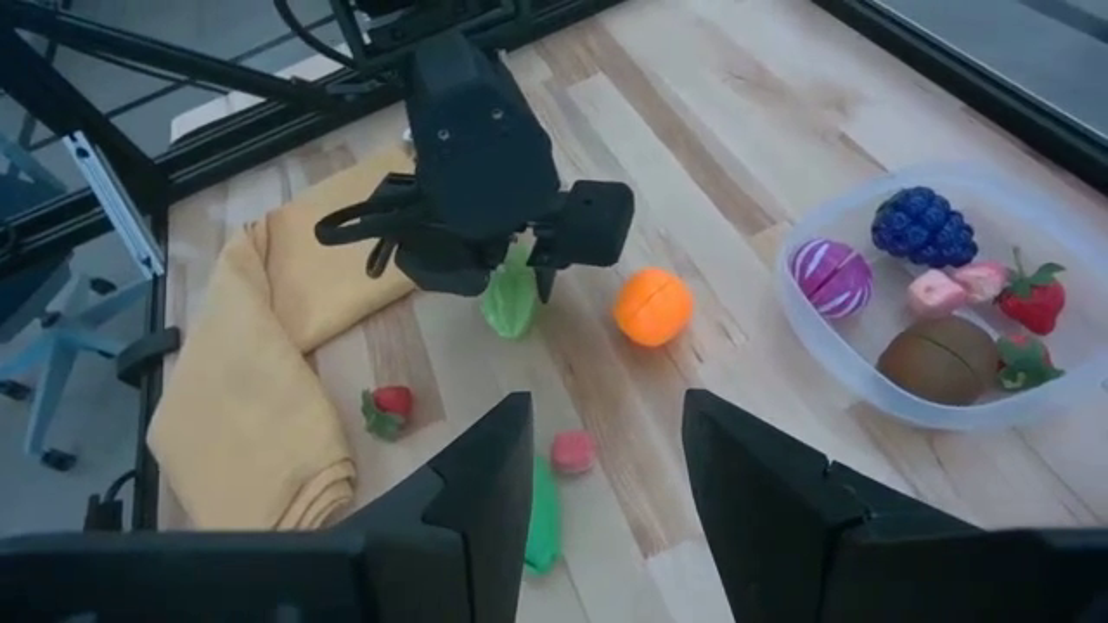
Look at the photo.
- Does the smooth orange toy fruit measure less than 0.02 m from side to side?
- no
